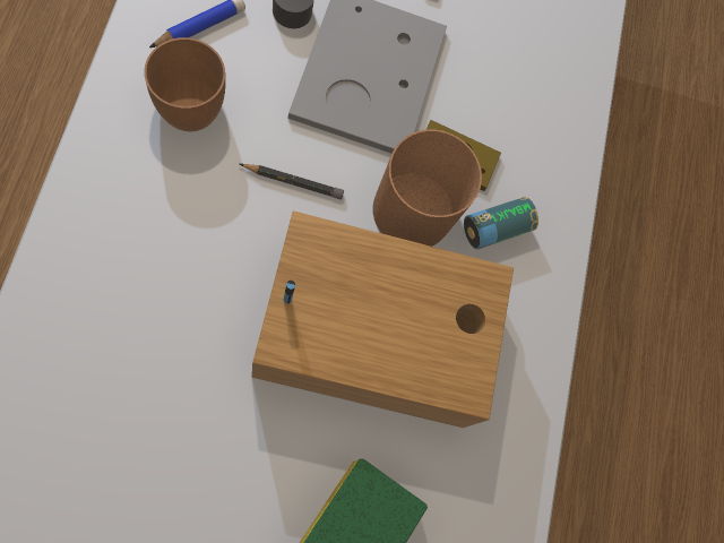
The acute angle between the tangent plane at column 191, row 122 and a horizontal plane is 83 degrees.
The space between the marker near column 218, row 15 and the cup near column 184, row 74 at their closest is 1.4 inches.
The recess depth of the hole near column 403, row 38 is 0.3 inches.
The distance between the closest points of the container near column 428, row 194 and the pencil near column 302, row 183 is 1.1 inches.
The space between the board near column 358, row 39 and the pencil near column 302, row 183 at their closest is 2.1 inches.
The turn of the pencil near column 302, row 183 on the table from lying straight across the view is 15 degrees.
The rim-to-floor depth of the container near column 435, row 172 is 3.4 inches.
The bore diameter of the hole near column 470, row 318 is 1.0 inches.
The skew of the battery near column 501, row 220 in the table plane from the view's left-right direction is 21 degrees.
